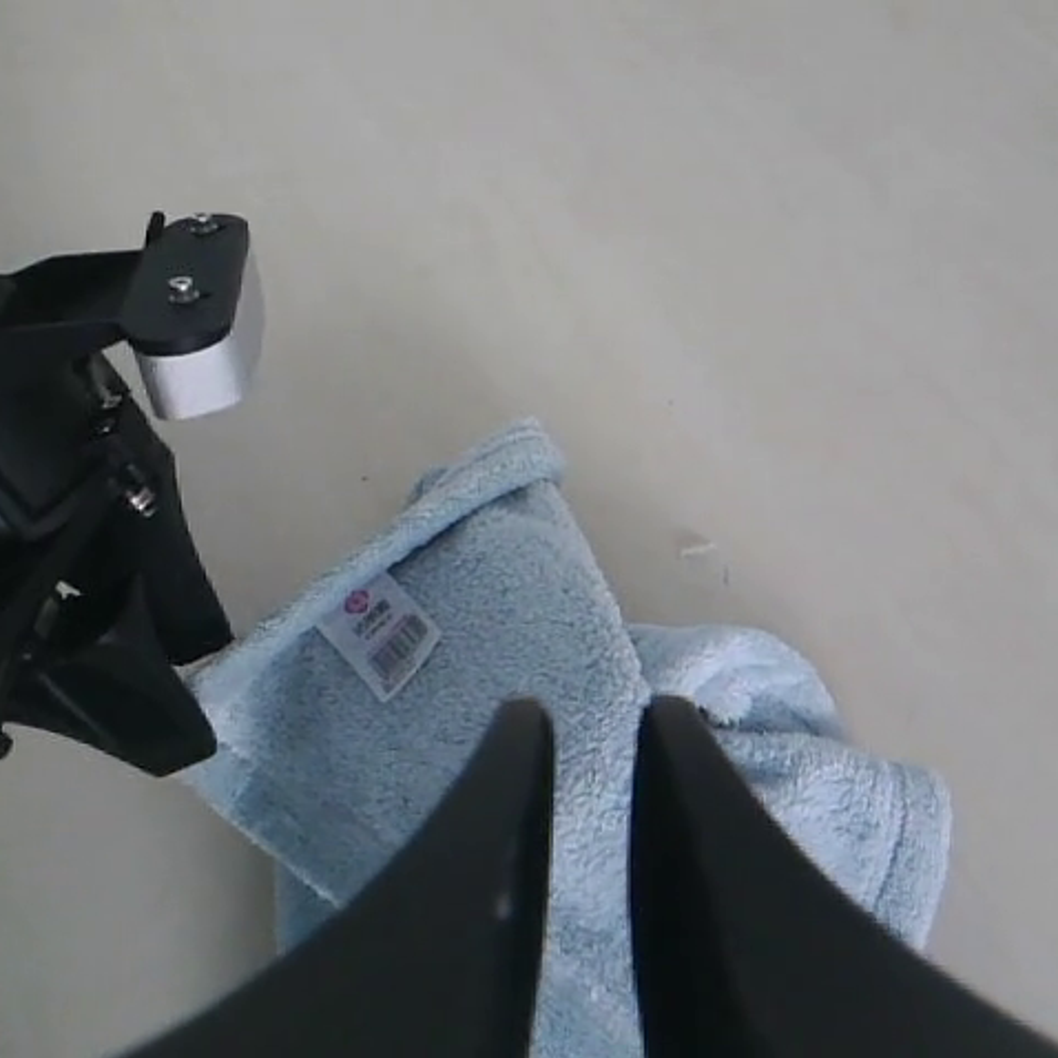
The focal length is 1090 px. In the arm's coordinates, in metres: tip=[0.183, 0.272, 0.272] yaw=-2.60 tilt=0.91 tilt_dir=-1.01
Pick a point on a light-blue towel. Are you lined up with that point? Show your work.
Light-blue towel: at (499, 642)
Spot straight below the gripper: (603, 1006)
Error right in the picture ≈ -0.035 m
Error up in the picture ≈ 0.104 m
Picture right, in the arm's axes = (cos(yaw), sin(yaw)) = (cos(-2.60), sin(-2.60)) = (-0.857, -0.516)
Picture up, in the arm's axes = (-sin(yaw), cos(yaw)) = (0.516, -0.857)
Move = error right × picture right + error up × picture up = -0.035 × (-0.857, -0.516) + 0.104 × (0.516, -0.857) = (0.084, -0.071) m
Goal = tip + move = (0.183, 0.272) + (0.084, -0.071) = (0.267, 0.201) m
Distance to move = √(0.084² + (-0.071)²) = 0.110 m
Lined up (within 0.02 m)? 0.110 ≥ 0.02, so no
